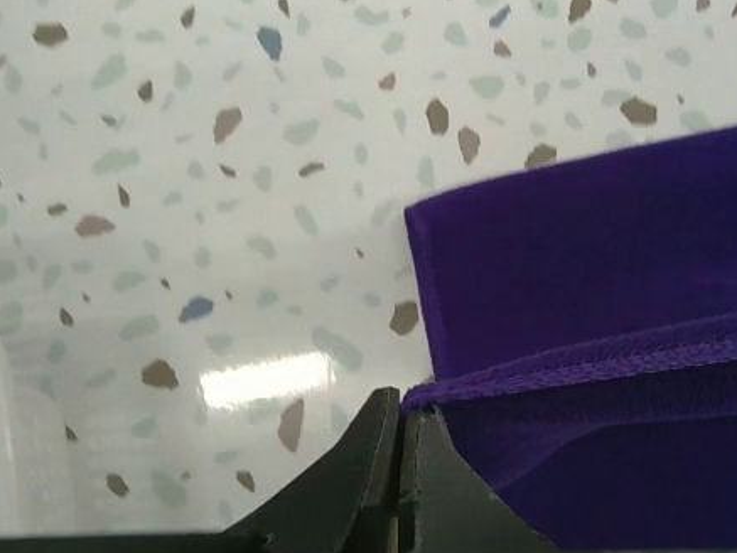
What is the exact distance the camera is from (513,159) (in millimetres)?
357

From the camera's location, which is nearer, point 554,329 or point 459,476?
point 459,476

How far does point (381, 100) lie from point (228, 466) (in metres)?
0.212

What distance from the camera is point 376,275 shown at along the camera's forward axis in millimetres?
353

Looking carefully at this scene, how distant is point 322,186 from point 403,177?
44 mm

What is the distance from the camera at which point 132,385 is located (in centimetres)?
35.4

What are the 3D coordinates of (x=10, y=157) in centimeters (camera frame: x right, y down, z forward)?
(-19.4, -6.5, 38.1)

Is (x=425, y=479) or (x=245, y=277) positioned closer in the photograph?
(x=425, y=479)

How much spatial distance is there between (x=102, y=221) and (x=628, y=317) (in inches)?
11.18

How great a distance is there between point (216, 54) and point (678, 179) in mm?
264

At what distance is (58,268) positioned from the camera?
1.207 feet

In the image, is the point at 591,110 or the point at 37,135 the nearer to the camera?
the point at 591,110

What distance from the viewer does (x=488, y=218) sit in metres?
0.347

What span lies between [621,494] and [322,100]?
26.2cm

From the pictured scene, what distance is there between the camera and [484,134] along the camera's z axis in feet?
1.183

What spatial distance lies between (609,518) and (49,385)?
0.296 meters

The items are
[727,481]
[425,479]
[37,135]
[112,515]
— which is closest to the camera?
[425,479]

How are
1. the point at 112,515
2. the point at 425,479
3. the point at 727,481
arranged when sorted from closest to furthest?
the point at 425,479 < the point at 727,481 < the point at 112,515

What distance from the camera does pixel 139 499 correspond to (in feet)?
1.129

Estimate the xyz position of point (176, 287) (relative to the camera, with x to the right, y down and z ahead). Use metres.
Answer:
(-0.101, 0.006, 0.361)

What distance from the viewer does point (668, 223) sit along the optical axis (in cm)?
33.4

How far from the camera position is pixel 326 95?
1.220 feet

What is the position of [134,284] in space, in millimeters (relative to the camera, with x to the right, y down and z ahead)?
(-123, 4, 363)
